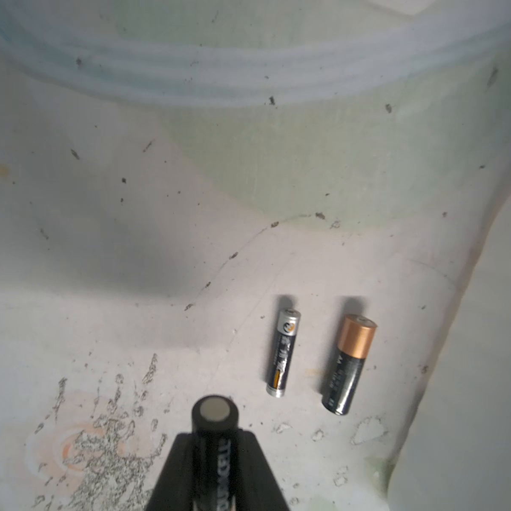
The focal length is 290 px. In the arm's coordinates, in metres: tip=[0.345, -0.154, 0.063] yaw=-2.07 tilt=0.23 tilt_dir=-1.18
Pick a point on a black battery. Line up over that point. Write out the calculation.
Black battery: pixel (215, 415)
Spot straight below the gripper: (214, 434)
Gap right in the image ~ -0.001 m
Gap up in the image ~ 0.015 m
Image right, in the arm's axes = (cos(yaw), sin(yaw)) = (cos(-2.07), sin(-2.07)) = (-0.479, -0.878)
Image up, in the arm's axes = (-sin(yaw), cos(yaw)) = (0.878, -0.479)
Move = gap right * image right + gap up * image up = -0.001 * (-0.479, -0.878) + 0.015 * (0.878, -0.479) = (0.014, -0.006) m
Target = tip + move = (0.345, -0.154) + (0.014, -0.006) = (0.359, -0.160) m
Length of the move = sqrt(0.014**2 + (-0.006)**2) = 0.015 m
Lined up already (within 0.02 m)? 0.015 < 0.02, so yes
